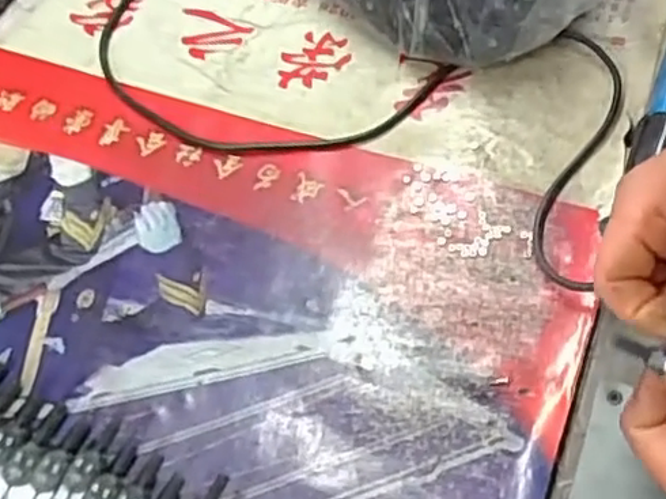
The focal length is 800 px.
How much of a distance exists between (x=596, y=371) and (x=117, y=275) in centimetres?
26.7

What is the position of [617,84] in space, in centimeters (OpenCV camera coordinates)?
(17.8, -10.2, 47.2)

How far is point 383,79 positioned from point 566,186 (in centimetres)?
14.4

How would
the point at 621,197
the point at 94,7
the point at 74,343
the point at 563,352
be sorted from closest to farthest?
the point at 621,197, the point at 563,352, the point at 74,343, the point at 94,7

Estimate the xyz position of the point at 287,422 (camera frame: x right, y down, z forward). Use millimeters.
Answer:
(-21, 84, 417)

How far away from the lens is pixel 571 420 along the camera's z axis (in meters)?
0.390

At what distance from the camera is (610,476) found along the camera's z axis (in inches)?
14.33

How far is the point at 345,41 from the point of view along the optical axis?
1.738ft

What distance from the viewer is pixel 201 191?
494 millimetres

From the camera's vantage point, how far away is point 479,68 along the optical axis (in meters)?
0.493

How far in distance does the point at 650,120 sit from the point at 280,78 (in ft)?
0.788

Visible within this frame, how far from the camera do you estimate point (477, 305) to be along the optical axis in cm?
42.6

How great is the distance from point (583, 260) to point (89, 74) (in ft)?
1.136

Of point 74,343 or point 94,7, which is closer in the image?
point 74,343

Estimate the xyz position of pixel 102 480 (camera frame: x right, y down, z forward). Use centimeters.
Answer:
(-10.2, 10.3, 40.1)

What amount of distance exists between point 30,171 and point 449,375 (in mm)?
291

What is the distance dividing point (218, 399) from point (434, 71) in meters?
0.236

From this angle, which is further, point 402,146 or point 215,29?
point 215,29

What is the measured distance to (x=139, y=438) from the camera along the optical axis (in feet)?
1.407

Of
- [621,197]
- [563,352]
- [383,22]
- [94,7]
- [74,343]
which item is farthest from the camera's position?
[94,7]

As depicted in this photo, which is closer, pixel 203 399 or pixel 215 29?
pixel 203 399

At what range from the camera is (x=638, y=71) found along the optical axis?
1.548 ft

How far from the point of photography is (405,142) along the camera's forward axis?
0.479 meters
